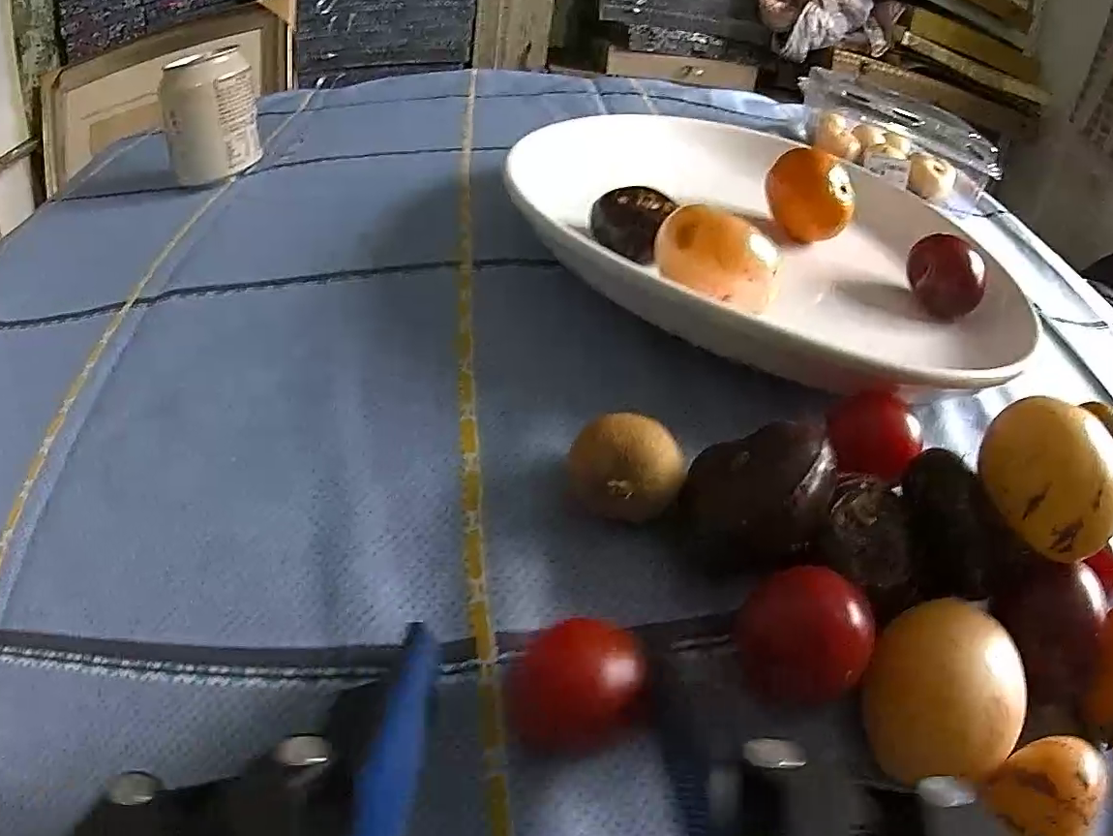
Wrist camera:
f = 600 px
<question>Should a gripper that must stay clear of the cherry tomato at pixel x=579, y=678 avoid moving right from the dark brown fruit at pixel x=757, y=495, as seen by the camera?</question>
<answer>no</answer>
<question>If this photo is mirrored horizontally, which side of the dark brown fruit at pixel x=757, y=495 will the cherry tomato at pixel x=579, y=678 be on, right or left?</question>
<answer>right</answer>
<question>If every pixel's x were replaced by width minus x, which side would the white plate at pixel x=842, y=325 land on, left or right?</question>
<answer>left</answer>
